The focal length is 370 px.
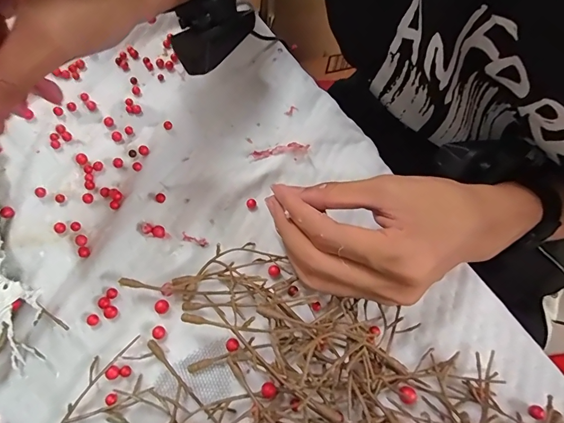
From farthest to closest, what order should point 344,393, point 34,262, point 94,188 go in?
point 94,188 → point 34,262 → point 344,393

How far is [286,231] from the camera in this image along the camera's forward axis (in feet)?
0.72

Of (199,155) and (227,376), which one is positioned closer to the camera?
(227,376)

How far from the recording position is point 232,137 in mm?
306

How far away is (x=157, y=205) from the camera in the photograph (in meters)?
0.26

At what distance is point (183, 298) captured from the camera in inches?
9.03

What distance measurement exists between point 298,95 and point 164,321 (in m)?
0.22

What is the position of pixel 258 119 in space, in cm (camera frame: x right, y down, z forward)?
(-2.1, -7.9, 31.7)

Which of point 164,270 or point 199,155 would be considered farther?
point 199,155

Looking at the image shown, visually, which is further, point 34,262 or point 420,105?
point 420,105

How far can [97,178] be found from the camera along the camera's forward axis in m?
0.27

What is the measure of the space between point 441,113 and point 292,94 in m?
0.12

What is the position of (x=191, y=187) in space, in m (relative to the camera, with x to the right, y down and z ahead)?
(-0.069, -0.018, 0.276)

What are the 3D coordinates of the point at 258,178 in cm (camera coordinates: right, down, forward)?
(-1.8, -2.5, 27.9)

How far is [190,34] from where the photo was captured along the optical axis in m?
0.26

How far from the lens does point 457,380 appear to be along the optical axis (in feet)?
0.74

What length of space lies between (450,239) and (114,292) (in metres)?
0.20

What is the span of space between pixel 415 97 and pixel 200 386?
287 millimetres

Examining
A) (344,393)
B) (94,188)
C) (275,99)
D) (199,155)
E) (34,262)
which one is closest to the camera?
(344,393)

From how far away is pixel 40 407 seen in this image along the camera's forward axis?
0.641 ft

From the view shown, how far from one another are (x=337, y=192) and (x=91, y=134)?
20.5 centimetres

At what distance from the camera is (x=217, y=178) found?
0.28 m

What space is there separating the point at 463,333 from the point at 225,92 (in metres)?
0.26
